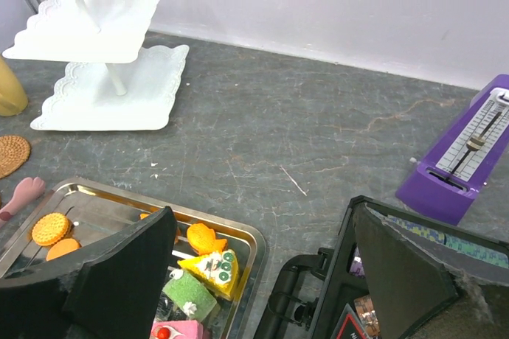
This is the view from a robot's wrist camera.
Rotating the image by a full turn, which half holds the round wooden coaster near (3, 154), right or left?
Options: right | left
left
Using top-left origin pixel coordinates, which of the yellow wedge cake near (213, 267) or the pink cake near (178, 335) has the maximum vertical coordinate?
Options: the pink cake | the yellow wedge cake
the pink cake
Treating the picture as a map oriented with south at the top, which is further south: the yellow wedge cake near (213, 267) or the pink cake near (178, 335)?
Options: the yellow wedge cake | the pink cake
the yellow wedge cake
